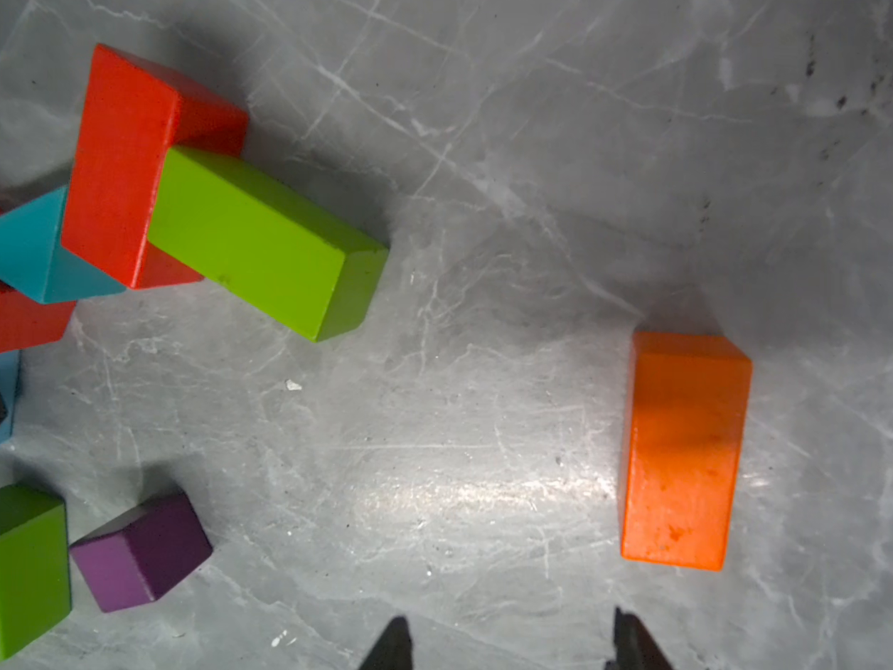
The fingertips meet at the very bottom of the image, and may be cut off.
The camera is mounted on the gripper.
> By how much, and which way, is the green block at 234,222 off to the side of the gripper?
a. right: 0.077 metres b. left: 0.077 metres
b
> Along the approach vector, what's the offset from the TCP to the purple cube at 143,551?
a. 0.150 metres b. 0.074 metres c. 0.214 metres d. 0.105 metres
b
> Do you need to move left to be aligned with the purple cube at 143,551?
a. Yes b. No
a
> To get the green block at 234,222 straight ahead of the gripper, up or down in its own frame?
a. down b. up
b
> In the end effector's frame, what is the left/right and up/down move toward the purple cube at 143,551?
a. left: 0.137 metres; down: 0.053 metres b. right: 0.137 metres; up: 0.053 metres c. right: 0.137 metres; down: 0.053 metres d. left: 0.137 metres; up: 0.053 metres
a
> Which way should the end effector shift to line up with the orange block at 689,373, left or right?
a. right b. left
a
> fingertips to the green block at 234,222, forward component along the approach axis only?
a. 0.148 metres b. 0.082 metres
b
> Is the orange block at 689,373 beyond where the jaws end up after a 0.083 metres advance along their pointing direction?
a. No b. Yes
a
